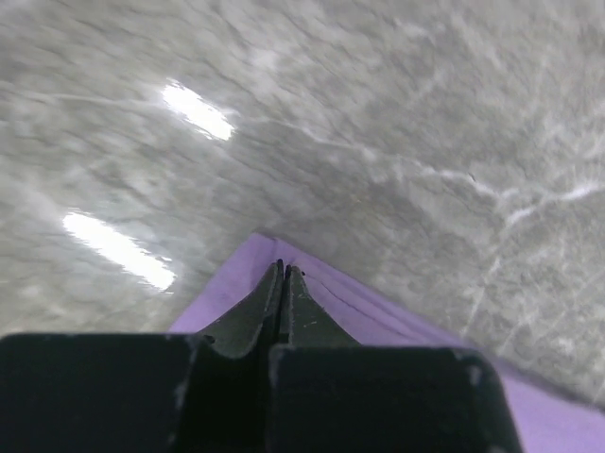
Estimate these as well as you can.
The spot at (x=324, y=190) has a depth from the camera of 20 cm.
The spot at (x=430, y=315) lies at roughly 22 cm from the camera.
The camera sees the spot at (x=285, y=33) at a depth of 18 cm.
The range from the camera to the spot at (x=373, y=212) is 20 cm.
